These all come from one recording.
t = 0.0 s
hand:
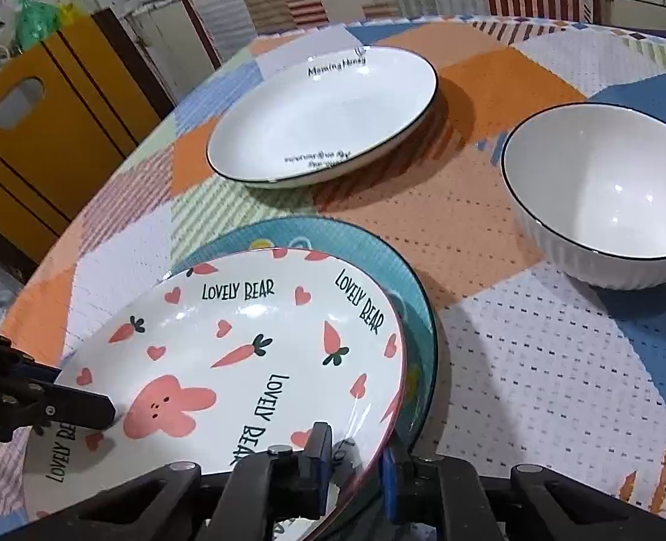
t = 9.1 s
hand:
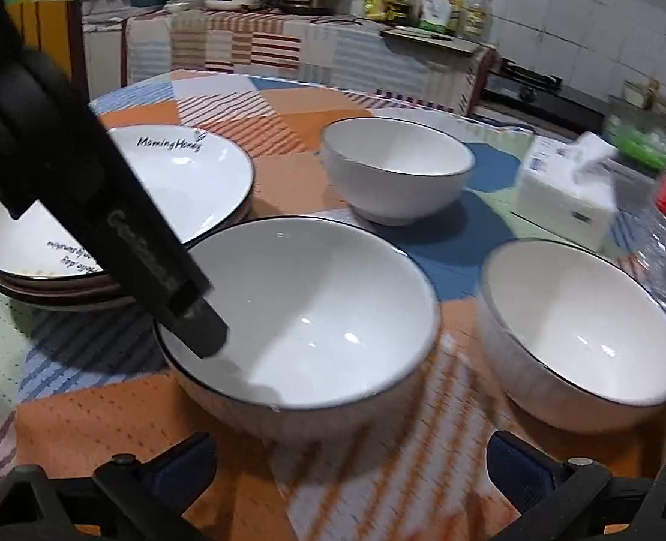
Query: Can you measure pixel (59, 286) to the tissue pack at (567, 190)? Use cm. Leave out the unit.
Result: 39.5
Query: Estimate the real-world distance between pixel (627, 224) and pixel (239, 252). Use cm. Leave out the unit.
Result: 42.4
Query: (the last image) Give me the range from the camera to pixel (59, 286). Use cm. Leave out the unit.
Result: 19.7
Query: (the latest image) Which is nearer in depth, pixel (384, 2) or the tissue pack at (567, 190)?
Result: tissue pack at (567, 190)
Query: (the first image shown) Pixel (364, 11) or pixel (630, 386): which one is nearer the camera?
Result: pixel (630, 386)
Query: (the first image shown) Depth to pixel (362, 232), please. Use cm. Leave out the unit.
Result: 22.7
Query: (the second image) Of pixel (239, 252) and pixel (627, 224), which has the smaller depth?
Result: pixel (239, 252)
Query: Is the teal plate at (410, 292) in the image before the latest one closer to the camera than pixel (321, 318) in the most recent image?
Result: yes
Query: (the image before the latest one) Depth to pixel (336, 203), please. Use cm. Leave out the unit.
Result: 31.9
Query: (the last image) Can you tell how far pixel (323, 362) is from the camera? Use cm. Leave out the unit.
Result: 21.6
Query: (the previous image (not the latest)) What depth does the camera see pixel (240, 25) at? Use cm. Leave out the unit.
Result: 144.2
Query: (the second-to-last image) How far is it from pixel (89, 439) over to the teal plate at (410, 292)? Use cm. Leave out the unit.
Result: 17.4
